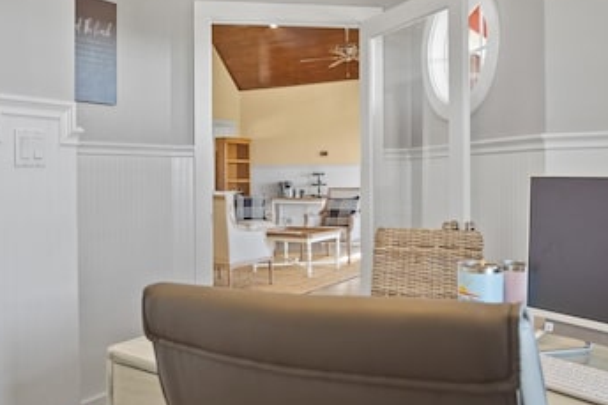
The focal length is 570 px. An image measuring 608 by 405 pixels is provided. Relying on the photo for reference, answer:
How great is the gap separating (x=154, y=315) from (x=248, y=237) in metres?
5.60

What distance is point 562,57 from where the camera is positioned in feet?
8.27

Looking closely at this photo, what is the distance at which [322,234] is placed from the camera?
7627 mm

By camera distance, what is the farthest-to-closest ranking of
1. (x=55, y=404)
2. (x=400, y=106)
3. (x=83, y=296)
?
1. (x=400, y=106)
2. (x=83, y=296)
3. (x=55, y=404)

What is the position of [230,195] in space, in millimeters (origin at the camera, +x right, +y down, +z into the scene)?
(-800, -78, 6094)

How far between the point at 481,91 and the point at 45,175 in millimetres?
2152

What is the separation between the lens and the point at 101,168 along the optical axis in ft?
8.98

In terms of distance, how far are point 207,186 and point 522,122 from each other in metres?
1.63

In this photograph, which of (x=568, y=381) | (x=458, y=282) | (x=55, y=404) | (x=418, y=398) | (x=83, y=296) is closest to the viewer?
(x=418, y=398)

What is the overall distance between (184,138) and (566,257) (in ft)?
7.27

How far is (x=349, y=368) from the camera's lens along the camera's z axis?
1.79ft

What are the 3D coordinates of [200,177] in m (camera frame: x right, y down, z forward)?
(-0.59, -0.14, 3.19)

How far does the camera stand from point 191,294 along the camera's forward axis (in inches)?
24.9

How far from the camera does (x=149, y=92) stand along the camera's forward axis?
2.99m

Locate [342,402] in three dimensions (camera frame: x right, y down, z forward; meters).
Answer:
(0.03, 0.19, 0.56)

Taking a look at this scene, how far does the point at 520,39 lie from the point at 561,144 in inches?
20.7

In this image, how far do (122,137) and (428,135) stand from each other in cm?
162

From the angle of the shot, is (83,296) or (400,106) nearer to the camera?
(83,296)

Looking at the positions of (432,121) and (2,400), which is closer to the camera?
(2,400)

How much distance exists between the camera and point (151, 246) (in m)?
3.04

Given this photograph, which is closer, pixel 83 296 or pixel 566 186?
pixel 566 186

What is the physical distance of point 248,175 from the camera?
452 inches

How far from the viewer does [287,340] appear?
1.85 feet
